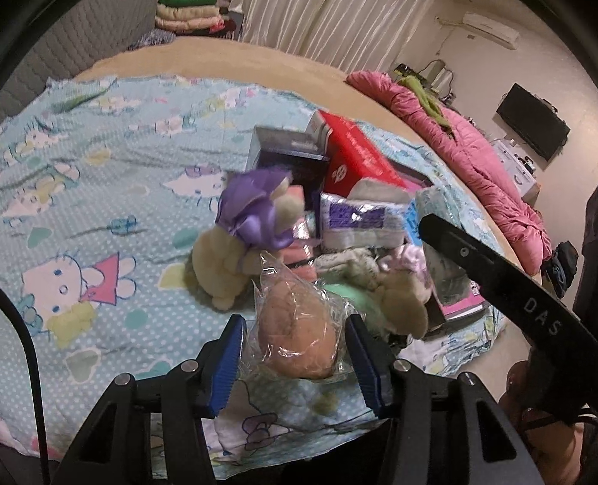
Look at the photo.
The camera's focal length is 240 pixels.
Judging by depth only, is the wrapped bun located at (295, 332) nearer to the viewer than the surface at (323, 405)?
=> Yes
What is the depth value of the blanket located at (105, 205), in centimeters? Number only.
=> 17.1
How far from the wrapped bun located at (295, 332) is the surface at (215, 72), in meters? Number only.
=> 0.692
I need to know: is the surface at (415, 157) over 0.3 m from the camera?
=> Yes
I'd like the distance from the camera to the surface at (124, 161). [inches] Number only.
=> 8.4
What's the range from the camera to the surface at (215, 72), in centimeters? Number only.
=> 50.3
